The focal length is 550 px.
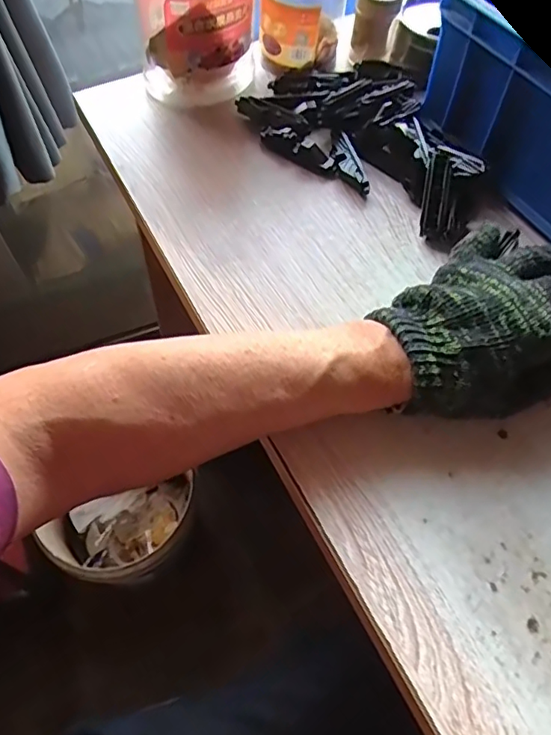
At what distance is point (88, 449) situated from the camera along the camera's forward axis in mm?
285

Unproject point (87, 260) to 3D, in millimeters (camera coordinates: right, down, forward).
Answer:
(-474, -269, 1348)

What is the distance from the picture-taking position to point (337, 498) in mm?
353

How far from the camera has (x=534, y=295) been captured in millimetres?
355

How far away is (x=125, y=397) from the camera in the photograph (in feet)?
0.965

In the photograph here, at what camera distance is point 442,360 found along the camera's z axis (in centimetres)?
34.4

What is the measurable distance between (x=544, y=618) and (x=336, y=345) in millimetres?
190

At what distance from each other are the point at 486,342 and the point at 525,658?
0.567 ft

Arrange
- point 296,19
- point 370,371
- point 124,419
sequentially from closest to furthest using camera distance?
1. point 124,419
2. point 370,371
3. point 296,19

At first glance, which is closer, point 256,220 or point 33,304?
point 256,220

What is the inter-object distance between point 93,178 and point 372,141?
90.0 centimetres

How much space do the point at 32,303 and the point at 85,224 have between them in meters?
0.233

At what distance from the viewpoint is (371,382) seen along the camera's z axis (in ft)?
1.125

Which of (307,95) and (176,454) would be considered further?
(307,95)

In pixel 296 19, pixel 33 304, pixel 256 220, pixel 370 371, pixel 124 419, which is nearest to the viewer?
pixel 124 419

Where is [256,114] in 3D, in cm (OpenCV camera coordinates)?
(-1.9, -24.6, 52.3)

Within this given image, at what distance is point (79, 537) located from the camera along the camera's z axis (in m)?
0.978

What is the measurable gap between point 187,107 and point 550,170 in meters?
0.341

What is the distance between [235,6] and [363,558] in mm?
468

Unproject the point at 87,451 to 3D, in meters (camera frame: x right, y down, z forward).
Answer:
(-0.098, 0.044, 0.286)

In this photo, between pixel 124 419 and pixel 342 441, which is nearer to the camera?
pixel 124 419

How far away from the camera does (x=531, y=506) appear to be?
35.5 centimetres

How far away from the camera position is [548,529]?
13.73 inches
